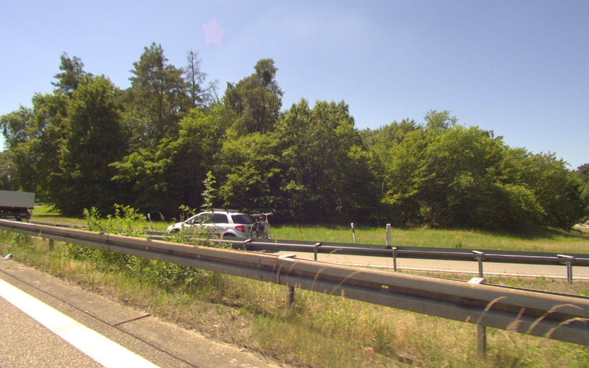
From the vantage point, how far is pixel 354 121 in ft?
133

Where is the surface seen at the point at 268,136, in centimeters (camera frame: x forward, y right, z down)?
(3909, -290, -496)

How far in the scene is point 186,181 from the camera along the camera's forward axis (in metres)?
40.0

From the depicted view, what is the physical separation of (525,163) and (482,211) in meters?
11.4

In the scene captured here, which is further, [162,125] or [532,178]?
[532,178]

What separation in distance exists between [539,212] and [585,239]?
5601mm

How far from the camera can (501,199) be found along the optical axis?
34553 millimetres

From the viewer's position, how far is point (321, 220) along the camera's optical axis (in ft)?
136

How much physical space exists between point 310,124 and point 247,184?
8.10m

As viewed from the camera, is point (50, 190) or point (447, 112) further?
point (447, 112)

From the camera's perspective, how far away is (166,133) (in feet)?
141

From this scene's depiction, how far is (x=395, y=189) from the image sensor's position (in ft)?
124

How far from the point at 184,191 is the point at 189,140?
548 centimetres

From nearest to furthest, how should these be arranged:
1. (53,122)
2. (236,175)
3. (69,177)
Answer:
(236,175), (69,177), (53,122)

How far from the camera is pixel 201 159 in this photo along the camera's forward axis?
38.2 metres

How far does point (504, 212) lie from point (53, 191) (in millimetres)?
45967

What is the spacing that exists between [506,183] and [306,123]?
2038 centimetres

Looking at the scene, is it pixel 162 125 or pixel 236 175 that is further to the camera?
pixel 162 125

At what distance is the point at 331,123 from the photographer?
36.3m

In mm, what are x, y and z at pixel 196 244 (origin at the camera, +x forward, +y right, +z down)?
(10707, -2949, 1782)

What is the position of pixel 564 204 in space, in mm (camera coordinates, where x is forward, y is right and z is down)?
(39181, 28349, 2178)

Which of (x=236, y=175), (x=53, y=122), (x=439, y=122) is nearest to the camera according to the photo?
(x=236, y=175)

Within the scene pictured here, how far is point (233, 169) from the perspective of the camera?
3376cm
